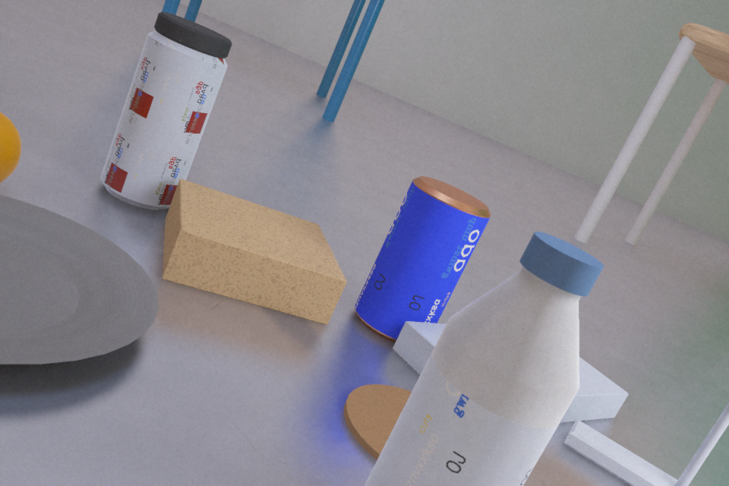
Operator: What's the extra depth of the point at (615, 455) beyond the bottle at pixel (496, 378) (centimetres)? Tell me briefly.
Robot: 23.0 cm farther.
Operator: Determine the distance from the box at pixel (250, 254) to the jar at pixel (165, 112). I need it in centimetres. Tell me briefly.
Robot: ~15.2 cm
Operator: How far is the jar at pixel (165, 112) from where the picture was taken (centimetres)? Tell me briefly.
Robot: Roughly 55.9 cm.
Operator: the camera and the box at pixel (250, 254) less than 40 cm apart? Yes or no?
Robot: No.
